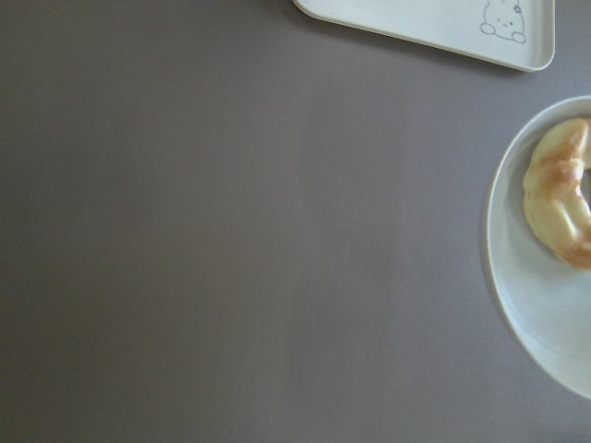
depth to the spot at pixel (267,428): 360 millimetres
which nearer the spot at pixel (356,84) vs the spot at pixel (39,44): the spot at pixel (39,44)
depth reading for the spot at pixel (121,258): 340 millimetres
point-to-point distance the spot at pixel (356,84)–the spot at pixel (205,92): 144 millimetres
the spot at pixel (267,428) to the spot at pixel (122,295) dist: 163 millimetres
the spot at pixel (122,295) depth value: 338 millimetres
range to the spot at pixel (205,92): 370 millimetres
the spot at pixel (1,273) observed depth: 315 millimetres
